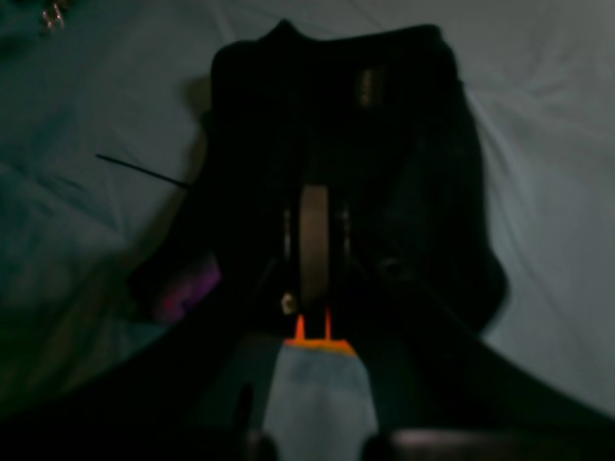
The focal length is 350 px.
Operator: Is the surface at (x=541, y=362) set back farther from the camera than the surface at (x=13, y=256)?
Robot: nope
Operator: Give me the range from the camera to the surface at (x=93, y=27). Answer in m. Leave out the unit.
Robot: 0.368
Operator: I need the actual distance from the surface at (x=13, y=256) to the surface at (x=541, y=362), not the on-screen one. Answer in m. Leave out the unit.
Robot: 0.382
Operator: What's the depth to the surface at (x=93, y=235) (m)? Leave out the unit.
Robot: 0.281
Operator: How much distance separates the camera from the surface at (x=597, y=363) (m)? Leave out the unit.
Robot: 0.196
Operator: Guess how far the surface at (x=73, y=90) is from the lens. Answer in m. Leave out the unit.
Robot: 0.340
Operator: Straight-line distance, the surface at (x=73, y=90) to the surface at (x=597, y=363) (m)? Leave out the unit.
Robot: 0.466
